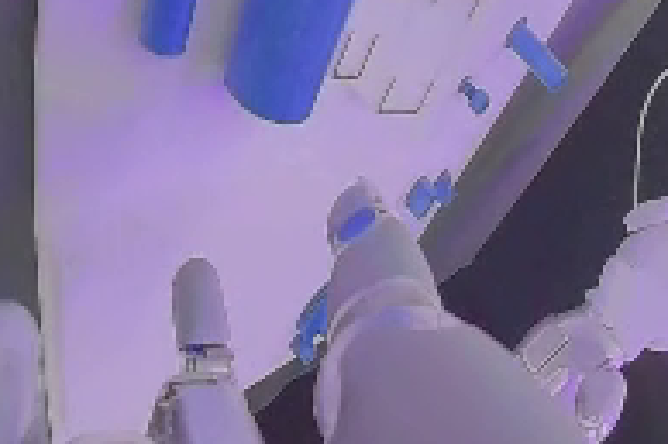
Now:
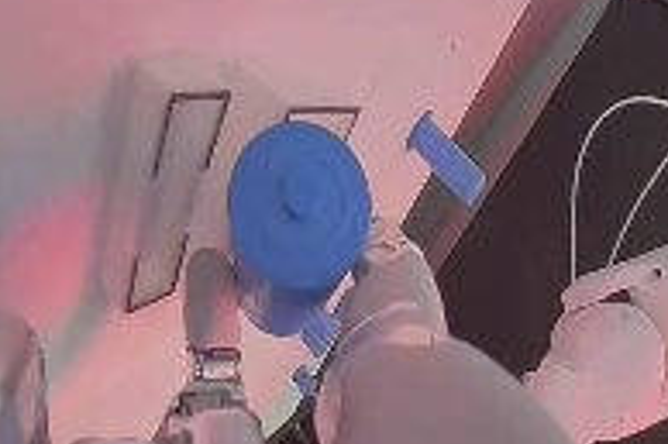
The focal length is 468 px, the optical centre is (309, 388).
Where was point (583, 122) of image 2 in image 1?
[653, 71]
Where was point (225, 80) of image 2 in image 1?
out of view
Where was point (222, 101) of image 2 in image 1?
out of view
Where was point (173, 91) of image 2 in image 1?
out of view
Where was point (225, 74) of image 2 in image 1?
out of view
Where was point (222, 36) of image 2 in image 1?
out of view
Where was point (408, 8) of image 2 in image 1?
out of view
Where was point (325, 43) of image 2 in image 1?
out of view
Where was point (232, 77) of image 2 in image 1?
out of view
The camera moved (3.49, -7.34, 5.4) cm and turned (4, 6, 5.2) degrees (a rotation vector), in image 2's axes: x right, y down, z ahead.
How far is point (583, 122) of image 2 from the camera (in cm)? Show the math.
Same point in image 1: (653, 71)
Lens distortion: too large to triangulate
Depth by eye ≈ 59.2 cm
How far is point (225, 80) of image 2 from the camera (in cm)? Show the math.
Same point in image 1: out of view, so can't triangulate
Depth by eye ≈ 10.1 cm
